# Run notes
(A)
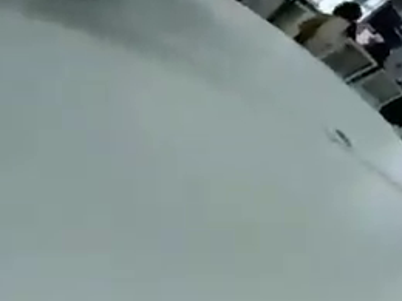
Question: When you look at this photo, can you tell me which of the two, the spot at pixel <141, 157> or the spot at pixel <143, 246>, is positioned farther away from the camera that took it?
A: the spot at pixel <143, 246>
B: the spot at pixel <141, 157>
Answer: B

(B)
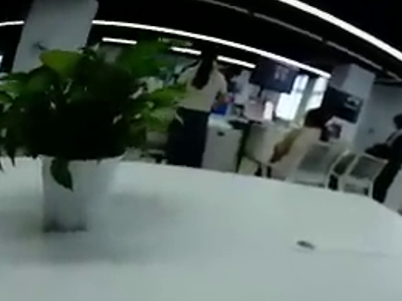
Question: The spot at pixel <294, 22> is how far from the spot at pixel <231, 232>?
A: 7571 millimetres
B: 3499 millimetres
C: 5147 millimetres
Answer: C

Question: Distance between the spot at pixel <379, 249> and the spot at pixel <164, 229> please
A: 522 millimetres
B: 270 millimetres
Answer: A

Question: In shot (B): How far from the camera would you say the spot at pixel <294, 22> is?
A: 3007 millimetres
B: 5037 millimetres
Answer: B

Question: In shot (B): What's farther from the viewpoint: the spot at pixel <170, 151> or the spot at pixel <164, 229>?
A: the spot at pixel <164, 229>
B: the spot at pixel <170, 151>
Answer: B

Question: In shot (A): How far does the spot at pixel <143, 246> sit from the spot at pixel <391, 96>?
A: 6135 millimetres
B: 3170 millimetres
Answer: B

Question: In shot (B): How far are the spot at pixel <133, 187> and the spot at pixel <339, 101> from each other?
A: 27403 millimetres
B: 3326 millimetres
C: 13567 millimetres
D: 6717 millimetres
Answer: B

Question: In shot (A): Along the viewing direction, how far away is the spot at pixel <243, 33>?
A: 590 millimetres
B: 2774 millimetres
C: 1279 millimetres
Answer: A

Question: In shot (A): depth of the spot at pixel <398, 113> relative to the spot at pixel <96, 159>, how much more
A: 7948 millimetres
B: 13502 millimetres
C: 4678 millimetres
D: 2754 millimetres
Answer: D

